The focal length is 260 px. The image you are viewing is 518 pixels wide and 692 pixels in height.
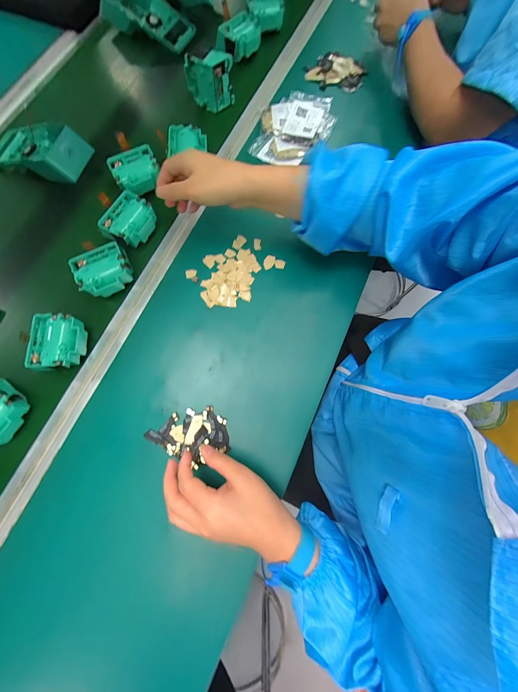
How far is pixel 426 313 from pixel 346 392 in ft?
0.461

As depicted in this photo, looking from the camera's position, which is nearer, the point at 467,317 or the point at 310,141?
the point at 467,317

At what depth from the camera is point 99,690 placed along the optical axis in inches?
13.97

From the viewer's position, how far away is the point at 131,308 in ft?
1.337

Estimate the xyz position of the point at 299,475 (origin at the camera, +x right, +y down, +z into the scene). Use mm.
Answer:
(82, 265, 535)

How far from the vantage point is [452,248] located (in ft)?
0.940

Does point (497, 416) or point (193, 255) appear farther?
point (193, 255)

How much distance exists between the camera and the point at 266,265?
432mm

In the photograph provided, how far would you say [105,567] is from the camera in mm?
473

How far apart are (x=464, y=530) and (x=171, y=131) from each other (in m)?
0.638

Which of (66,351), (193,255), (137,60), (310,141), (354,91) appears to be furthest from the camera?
(137,60)

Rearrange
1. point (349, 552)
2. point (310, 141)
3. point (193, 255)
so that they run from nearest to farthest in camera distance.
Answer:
point (349, 552) → point (193, 255) → point (310, 141)

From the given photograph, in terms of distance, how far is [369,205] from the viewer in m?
0.326

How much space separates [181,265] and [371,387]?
33.7cm

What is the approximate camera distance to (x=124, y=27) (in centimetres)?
53.7

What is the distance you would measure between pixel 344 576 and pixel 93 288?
0.476 metres

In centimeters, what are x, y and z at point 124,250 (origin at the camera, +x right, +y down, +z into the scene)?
(-21.8, -15.5, 42.2)

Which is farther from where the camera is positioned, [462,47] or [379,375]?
[462,47]

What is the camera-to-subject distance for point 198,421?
0.365m

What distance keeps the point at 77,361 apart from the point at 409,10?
0.968 meters

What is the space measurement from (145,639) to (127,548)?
0.452 feet

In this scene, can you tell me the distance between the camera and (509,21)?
345 mm

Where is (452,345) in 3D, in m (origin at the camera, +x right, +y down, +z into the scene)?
(0.185, -0.001, 0.249)
